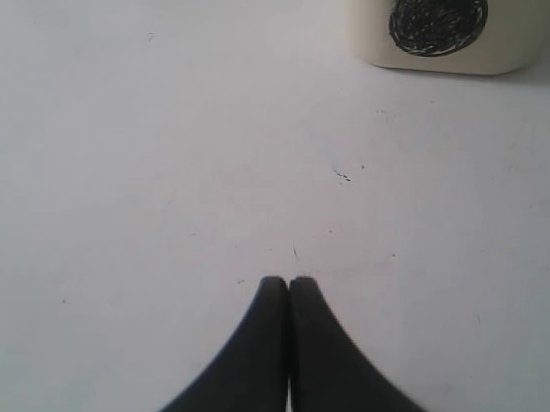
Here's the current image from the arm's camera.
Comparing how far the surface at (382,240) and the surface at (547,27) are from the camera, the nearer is the surface at (382,240).
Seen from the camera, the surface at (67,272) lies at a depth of 11 in.
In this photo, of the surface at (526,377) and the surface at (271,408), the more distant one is the surface at (526,377).
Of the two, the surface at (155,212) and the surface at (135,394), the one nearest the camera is the surface at (135,394).
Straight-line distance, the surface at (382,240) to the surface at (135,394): 6 in.
